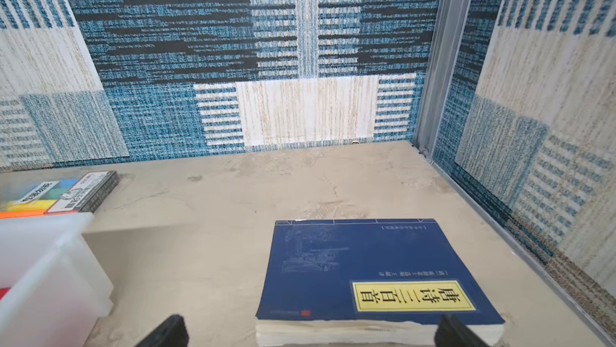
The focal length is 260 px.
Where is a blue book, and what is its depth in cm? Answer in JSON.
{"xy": [366, 269], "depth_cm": 24.1}
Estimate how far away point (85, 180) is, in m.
0.36
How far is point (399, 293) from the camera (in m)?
0.22
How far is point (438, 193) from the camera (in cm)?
35.6
